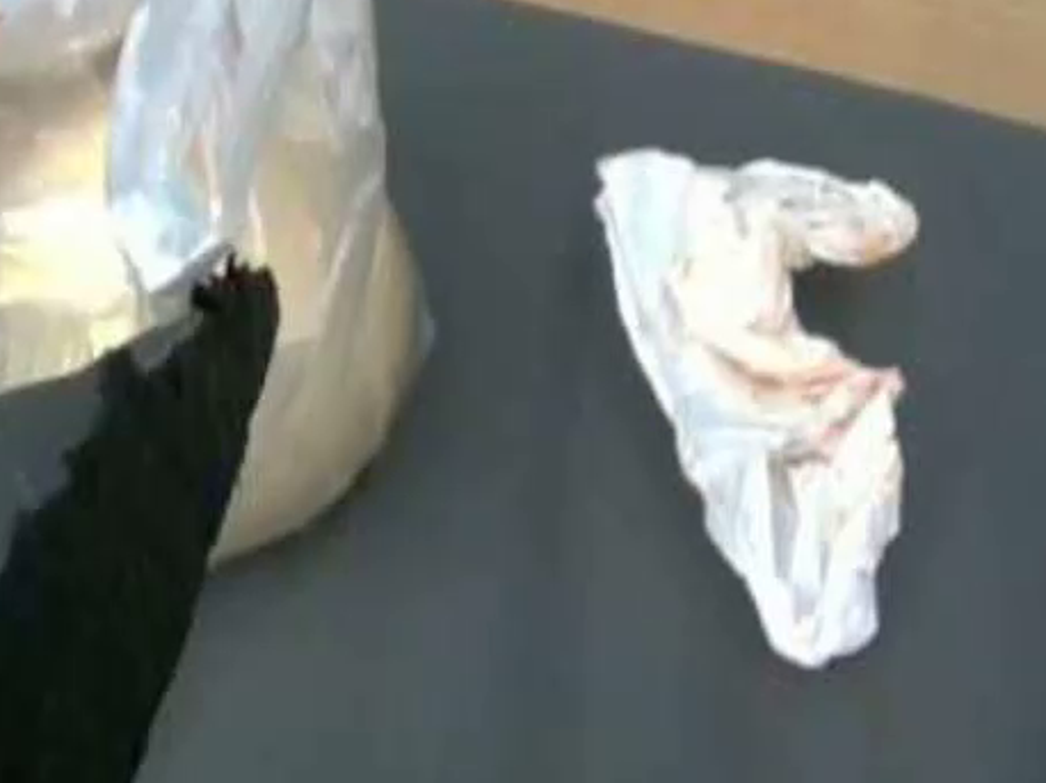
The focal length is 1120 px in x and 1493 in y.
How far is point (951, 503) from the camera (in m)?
0.243
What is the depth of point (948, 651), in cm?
22.4
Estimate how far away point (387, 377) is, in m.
0.203
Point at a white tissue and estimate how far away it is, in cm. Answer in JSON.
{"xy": [782, 425], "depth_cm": 22.5}
